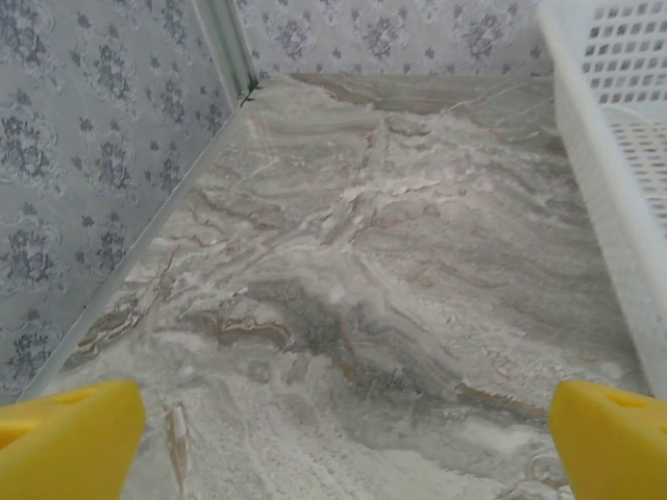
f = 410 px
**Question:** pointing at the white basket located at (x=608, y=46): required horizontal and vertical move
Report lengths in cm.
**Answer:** right: 22.4 centimeters; up: 8.0 centimeters

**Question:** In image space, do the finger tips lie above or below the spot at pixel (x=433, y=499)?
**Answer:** above

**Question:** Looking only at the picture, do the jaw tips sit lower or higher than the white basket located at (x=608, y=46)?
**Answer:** lower

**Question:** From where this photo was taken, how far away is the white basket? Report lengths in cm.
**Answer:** 34.3 centimeters

